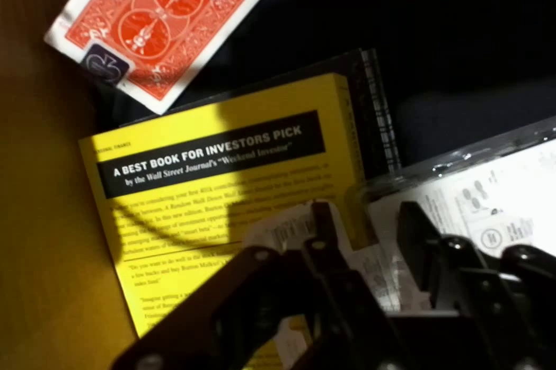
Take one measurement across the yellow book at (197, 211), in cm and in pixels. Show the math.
Actual span: about 14.2 cm
Opposite edges: (107, 238), (361, 164)
Span in pixels = sqrt((361 - 107)^2 + (238 - 164)^2) = 265 px
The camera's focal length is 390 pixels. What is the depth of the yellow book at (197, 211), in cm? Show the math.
Depth = focal length * actual span / span in pixels = 390 * 14.2 / 265 = 20.9 cm
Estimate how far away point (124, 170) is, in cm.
20.4
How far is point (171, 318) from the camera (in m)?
0.093
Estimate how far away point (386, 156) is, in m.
0.203
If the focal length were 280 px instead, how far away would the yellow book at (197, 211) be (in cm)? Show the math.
Depth = focal length * actual span / span in pixels = 280 * 14.2 / 265 = 15.0 cm
